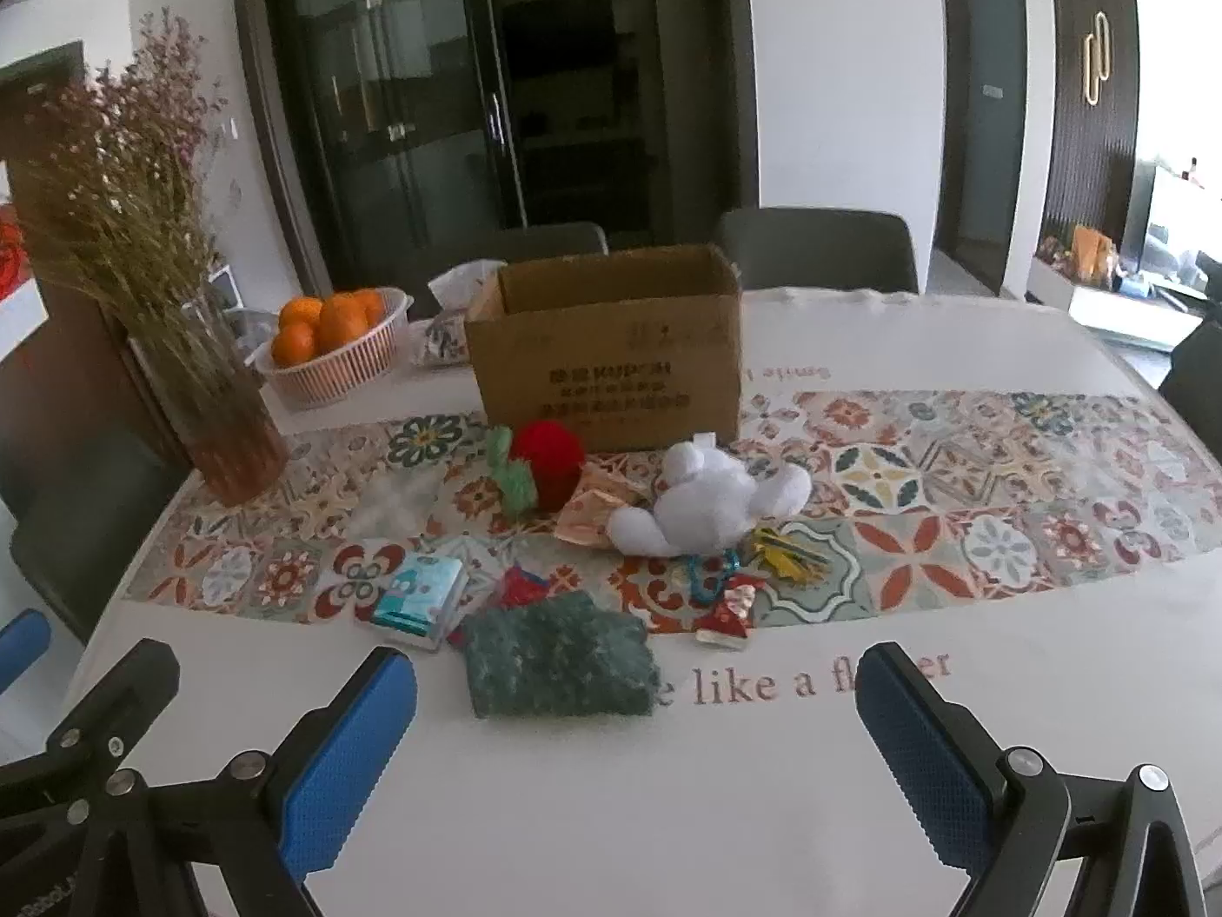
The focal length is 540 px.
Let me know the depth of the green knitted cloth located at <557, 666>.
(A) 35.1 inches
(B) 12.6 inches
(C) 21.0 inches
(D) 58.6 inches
B
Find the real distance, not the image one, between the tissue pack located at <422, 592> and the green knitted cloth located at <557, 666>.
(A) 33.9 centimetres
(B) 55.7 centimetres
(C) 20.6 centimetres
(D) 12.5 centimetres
D
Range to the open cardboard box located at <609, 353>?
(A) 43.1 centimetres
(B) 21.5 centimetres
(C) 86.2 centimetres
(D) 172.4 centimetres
A
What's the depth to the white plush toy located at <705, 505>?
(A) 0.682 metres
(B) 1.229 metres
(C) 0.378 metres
C
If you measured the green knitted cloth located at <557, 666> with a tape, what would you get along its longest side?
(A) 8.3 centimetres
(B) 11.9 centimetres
B
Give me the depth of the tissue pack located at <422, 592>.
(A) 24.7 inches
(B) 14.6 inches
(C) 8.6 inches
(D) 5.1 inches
B
